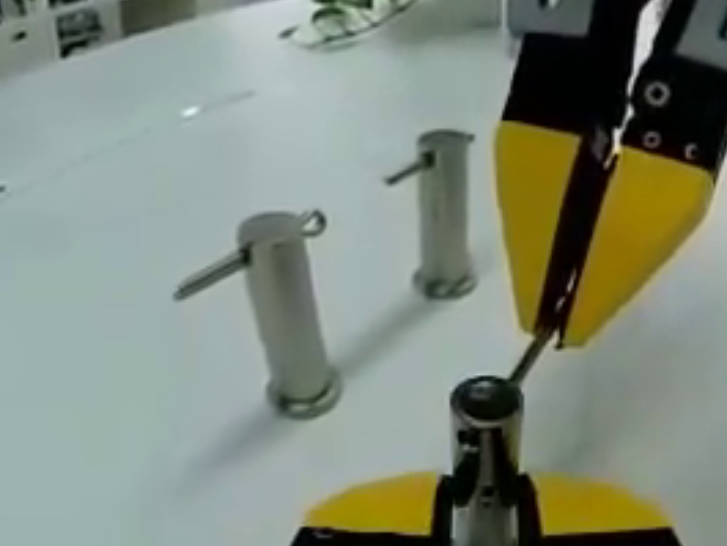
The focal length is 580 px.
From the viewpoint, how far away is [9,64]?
2.296 metres

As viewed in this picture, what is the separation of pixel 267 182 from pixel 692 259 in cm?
24.1

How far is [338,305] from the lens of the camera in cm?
23.7

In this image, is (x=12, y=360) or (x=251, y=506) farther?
(x=12, y=360)

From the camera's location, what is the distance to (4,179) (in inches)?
15.99

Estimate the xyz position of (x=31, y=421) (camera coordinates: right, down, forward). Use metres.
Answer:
(-0.128, 0.057, 0.189)

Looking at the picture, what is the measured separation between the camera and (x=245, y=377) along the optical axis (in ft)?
0.674

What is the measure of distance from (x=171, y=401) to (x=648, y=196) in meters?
0.168

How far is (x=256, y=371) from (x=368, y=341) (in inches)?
1.71

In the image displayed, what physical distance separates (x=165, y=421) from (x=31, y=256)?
0.562 feet

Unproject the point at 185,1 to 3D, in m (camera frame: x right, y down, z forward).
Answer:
(-1.088, -1.508, 2.971)

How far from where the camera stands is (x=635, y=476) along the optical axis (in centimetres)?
14.9

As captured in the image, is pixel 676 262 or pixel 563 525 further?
pixel 676 262

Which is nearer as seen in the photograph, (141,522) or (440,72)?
(141,522)

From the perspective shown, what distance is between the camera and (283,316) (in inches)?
6.67

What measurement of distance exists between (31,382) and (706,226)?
324 millimetres

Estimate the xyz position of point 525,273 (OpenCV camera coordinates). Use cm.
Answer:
(3.6, 0.0, 12.4)

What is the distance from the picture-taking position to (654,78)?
10.5 centimetres

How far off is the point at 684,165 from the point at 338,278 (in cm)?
17.1

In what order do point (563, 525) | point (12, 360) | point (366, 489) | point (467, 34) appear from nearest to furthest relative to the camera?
point (563, 525) < point (366, 489) < point (12, 360) < point (467, 34)

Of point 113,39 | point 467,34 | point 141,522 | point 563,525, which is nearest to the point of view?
point 563,525

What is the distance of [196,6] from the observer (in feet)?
9.551

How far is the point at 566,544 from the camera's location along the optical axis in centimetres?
7.7
